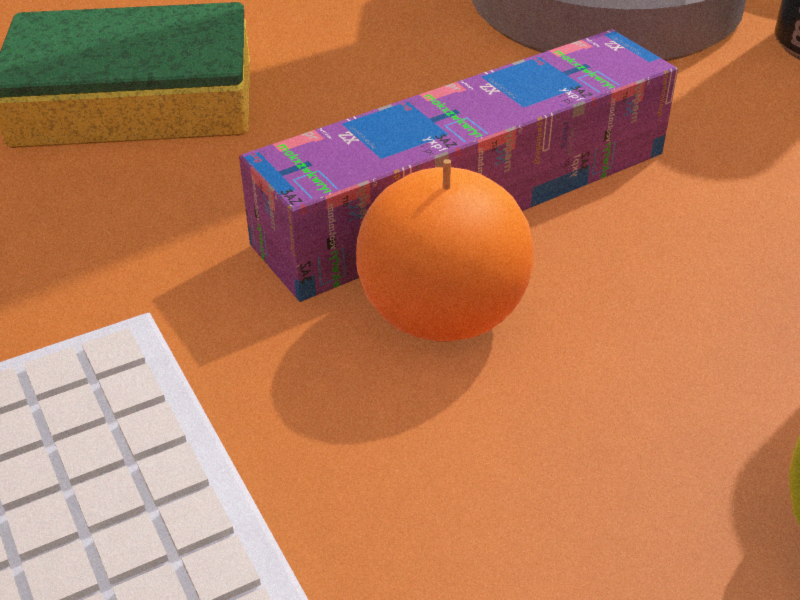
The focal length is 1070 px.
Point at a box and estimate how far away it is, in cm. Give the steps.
Position in the image: (472, 123)
Edge pixels: (249, 235), (674, 88)
Span in the image = √((674 − 249)² + (235 − 88)²) = 450 px
Real span ≈ 18.3 cm
Distance = focal length × real span ÷ span in the image = 1070 × 18.3 ÷ 450 = 43.5 cm
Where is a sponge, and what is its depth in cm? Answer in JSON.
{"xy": [124, 75], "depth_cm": 45.3}
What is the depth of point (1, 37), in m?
0.545
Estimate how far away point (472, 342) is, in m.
0.375
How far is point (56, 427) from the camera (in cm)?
32.3
